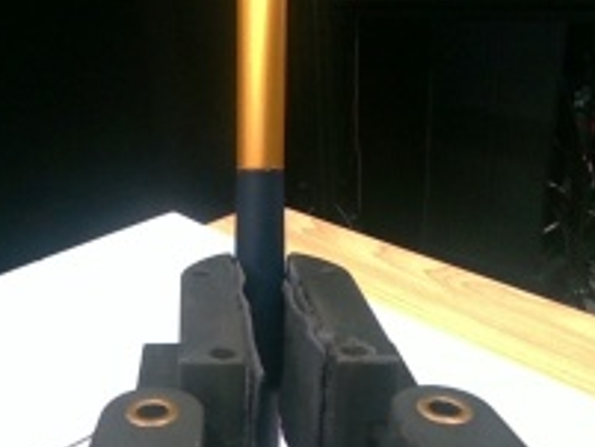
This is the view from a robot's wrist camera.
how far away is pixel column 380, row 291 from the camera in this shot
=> About 43.6 cm
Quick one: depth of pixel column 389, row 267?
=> About 47.3 cm
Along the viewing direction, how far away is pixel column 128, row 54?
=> About 110.0 cm
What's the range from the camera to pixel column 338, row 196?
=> About 153.8 cm
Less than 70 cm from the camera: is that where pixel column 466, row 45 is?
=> No
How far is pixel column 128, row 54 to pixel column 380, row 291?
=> About 82.0 cm
